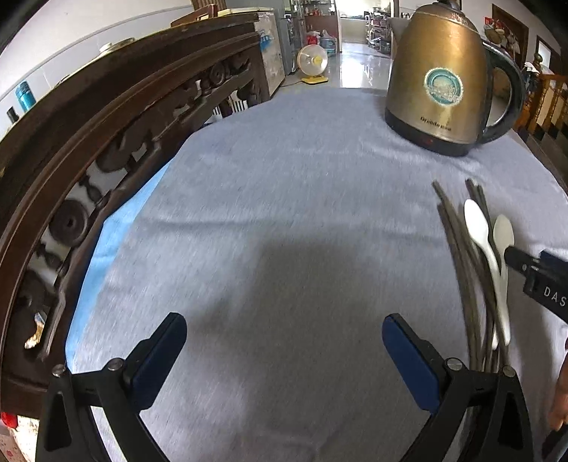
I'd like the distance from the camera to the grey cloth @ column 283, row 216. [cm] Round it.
22
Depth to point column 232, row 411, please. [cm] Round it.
12
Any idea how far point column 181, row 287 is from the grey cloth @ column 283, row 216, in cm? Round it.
11
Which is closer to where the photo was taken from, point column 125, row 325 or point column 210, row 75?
point column 125, row 325
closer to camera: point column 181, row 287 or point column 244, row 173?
point column 181, row 287
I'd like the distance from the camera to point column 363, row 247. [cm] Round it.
19
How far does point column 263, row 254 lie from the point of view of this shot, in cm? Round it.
19
